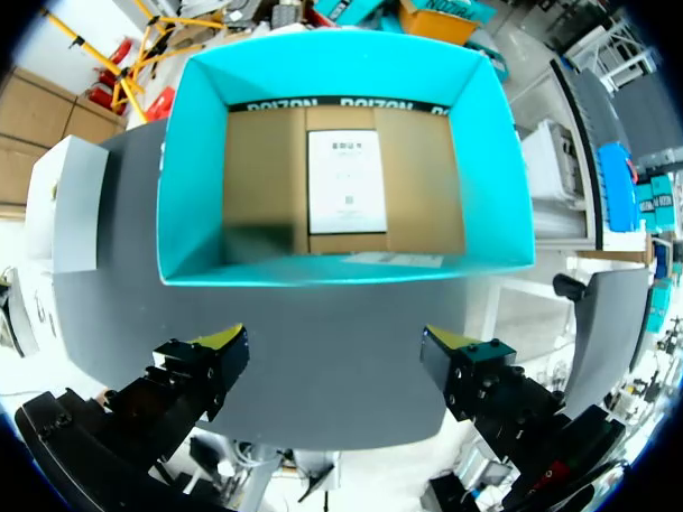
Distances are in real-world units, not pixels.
distance between pixel [380, 298] and pixel [457, 184]:
22.2 cm.
distance between pixel [228, 281] and pixel [316, 191]:
20.2 cm.
pixel [191, 140] distance from pixel [271, 444]:
55.5 cm.
pixel [316, 191] depth (from camera):
34.2 cm.
pixel [271, 444] distance from viewpoint:
36.2 cm.
